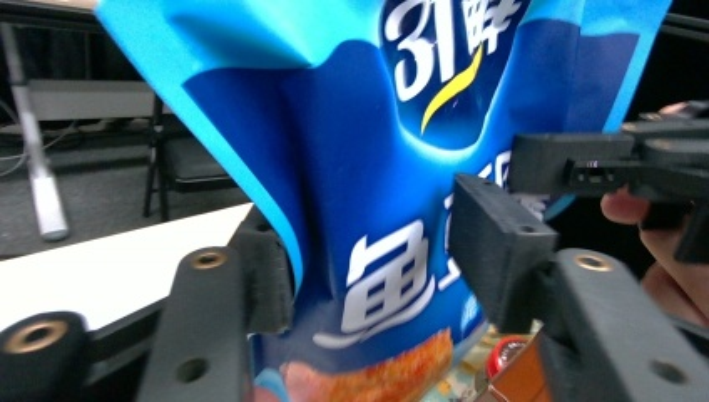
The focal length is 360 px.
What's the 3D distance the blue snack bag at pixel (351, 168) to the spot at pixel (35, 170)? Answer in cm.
About 172.0 centimeters apart.

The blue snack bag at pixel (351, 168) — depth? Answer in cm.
It's roughly 8.8 centimeters from the lens.

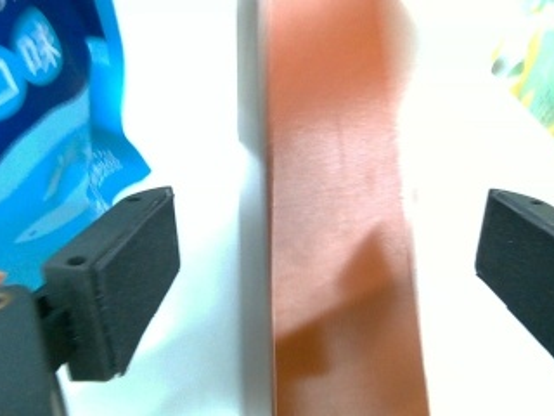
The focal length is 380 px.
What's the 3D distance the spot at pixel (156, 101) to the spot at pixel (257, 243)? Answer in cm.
About 9.2 centimeters apart.

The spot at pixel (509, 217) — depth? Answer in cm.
It's roughly 8.3 centimeters from the lens.

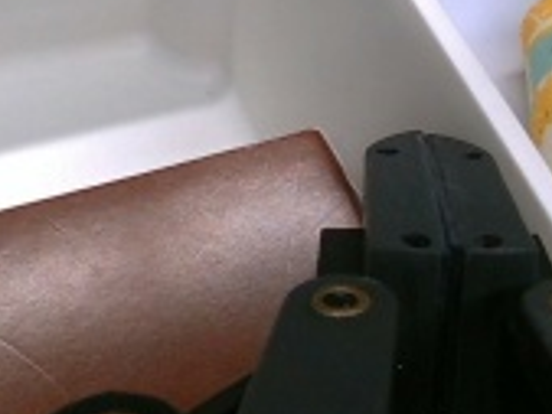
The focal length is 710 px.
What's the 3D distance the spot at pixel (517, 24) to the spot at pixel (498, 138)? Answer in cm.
About 14.7 centimeters apart.

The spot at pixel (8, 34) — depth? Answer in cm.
It's roughly 17.9 centimeters from the lens.

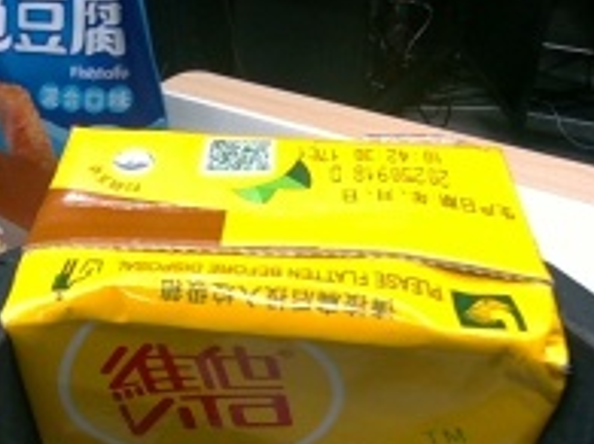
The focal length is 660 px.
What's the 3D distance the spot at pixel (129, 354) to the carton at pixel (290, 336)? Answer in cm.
About 1.7 centimeters apart.

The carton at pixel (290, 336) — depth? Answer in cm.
It's roughly 6.5 centimeters from the lens.

